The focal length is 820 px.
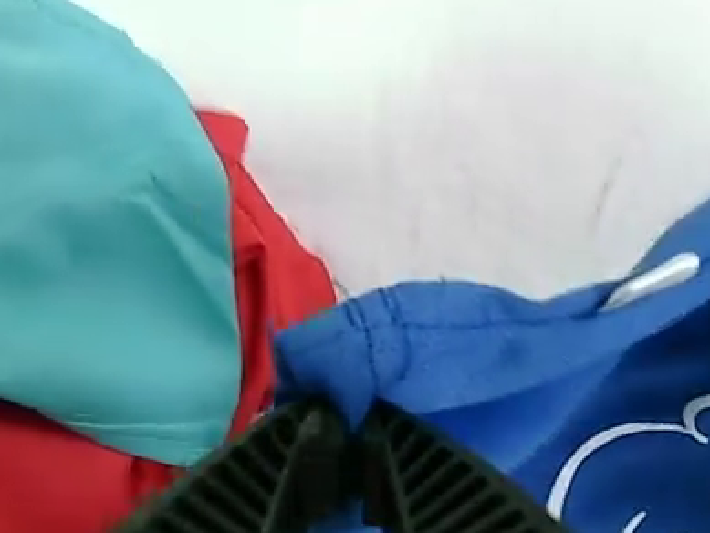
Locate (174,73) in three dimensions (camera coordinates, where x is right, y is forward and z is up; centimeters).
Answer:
(-7.2, 33.9, 7.7)

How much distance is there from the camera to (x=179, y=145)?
27.1cm

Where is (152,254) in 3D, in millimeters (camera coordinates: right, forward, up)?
(-63, 261, 4)

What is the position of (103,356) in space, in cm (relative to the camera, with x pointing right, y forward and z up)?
(-7.4, 24.4, -2.7)

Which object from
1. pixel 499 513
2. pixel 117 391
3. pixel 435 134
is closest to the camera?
pixel 499 513

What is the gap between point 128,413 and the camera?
0.813ft

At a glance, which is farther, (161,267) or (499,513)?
(161,267)

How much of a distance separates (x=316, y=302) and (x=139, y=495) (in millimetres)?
88

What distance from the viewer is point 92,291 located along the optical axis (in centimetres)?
24.9

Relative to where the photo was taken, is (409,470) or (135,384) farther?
(135,384)

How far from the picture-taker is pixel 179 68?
0.339 metres

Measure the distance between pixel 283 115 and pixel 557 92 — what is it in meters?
0.106

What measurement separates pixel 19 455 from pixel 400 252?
0.146 meters

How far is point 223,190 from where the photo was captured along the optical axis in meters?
0.272

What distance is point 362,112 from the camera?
32.4 centimetres

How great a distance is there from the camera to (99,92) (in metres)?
0.267

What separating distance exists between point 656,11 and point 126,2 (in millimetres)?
211

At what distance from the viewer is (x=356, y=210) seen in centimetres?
31.7

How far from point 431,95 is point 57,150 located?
0.140 m

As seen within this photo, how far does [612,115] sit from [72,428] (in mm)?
216

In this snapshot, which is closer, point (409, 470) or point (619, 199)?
point (409, 470)

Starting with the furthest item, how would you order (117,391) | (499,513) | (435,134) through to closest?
1. (435,134)
2. (117,391)
3. (499,513)

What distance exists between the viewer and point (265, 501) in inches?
4.14
